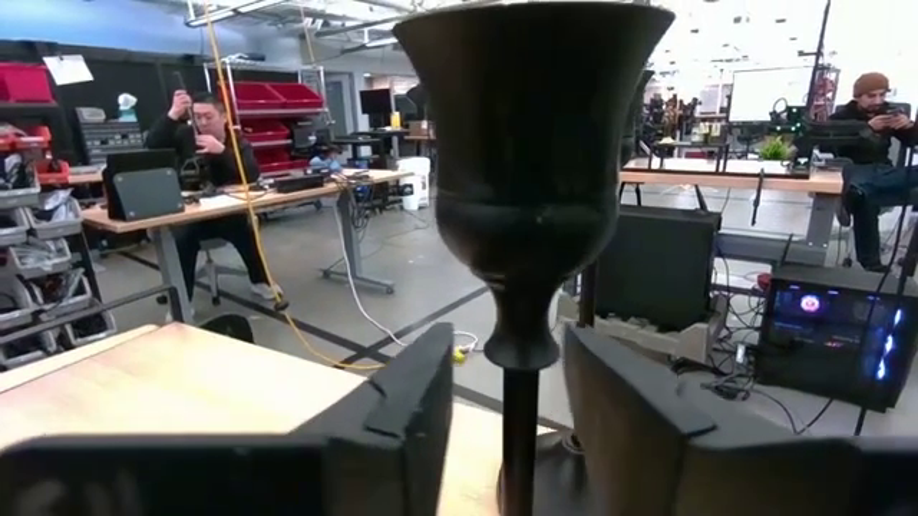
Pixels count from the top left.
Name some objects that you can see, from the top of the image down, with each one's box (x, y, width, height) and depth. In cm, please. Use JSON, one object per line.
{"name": "red storage bin", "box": [0, 63, 55, 40], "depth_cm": 168.6}
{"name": "red storage bin", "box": [234, 82, 50, 30], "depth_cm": 475.3}
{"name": "red storage bin", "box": [268, 83, 56, 26], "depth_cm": 507.9}
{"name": "black monitor", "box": [360, 89, 33, 26], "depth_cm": 535.9}
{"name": "red storage bin", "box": [241, 120, 50, 23], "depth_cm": 478.6}
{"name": "green potted plant", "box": [759, 138, 31, 23], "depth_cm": 220.1}
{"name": "wooden desk", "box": [620, 158, 222, 109], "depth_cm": 190.1}
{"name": "wooden desk", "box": [82, 171, 328, 150], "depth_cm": 223.7}
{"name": "gray plastic bin", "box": [27, 198, 55, 41], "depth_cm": 168.2}
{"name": "black computer tower", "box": [597, 205, 124, 126], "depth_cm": 217.5}
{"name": "gray plastic bin", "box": [0, 208, 29, 39], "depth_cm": 163.2}
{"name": "gray plastic bin", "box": [0, 239, 72, 39], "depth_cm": 166.6}
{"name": "black computer tower", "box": [754, 265, 164, 146], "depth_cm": 188.8}
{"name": "wooden desk", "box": [0, 324, 502, 192], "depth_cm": 30.1}

